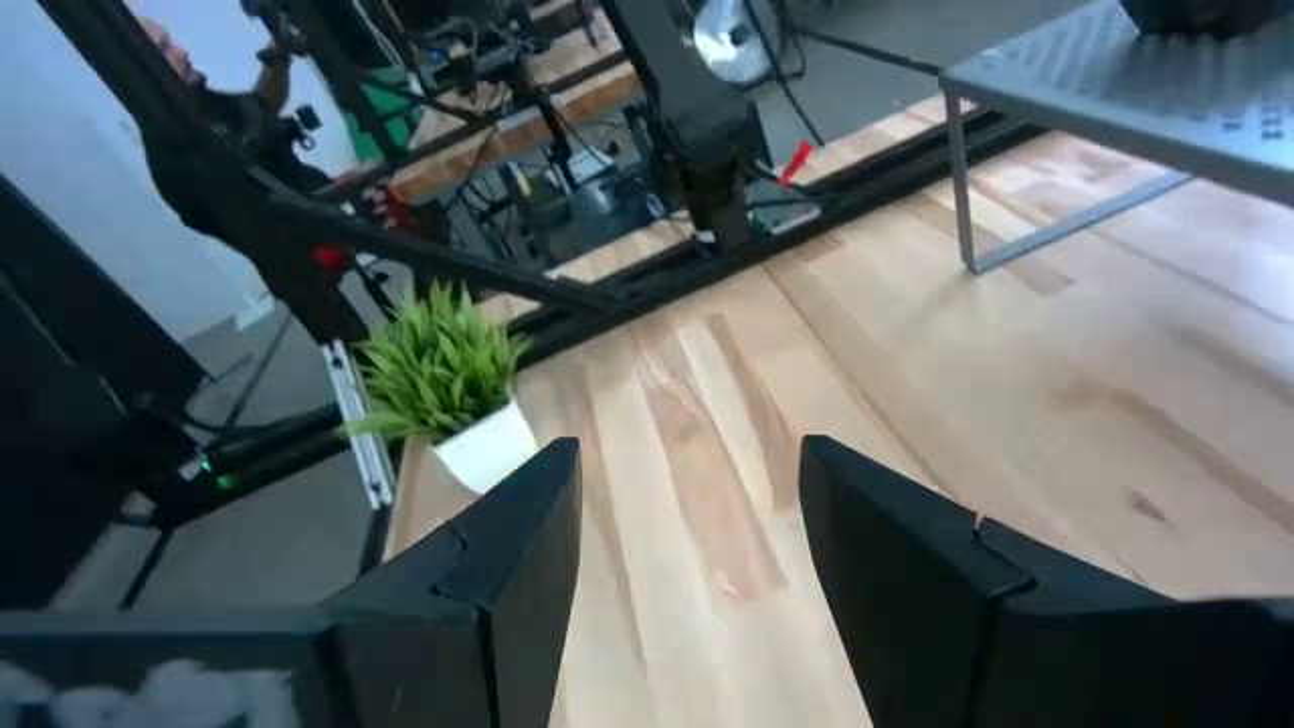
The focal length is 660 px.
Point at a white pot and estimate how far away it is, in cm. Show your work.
Position in the image: (488, 451)
Edges: (453, 473), (529, 427)
Size in pixels = √((529 − 453)² + (473 − 427)²) = 89 px
Physical size ≈ 6.4 cm
Depth = focal length × physical size ÷ size in pixels = 660 × 6.4 ÷ 89 = 47.5 cm
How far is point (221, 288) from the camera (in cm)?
347.0
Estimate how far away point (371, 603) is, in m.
0.06
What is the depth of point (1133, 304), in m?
0.41
